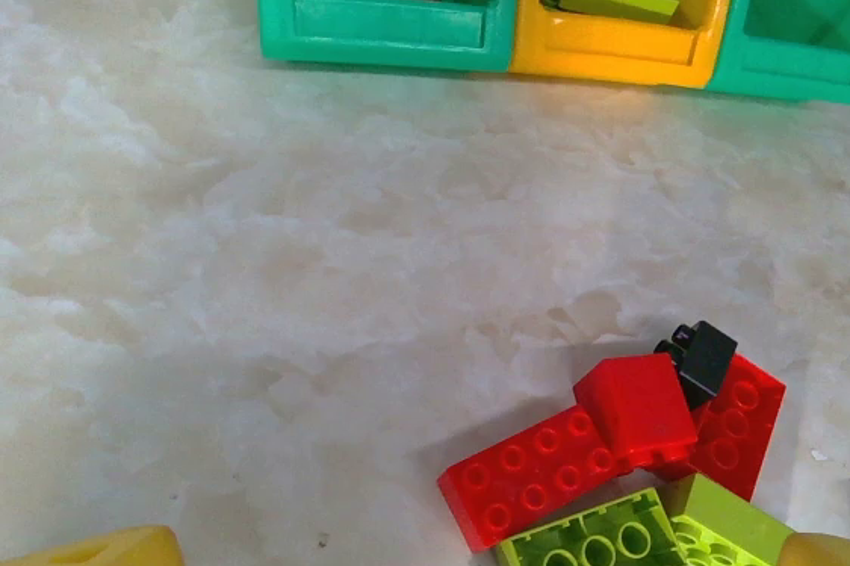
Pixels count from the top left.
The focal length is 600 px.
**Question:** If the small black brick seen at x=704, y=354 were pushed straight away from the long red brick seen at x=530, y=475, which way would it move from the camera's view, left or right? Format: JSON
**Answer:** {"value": "right"}

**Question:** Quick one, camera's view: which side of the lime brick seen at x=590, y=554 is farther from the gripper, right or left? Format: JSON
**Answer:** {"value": "right"}

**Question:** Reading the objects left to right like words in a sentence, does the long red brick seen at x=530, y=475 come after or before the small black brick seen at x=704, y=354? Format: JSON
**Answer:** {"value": "before"}

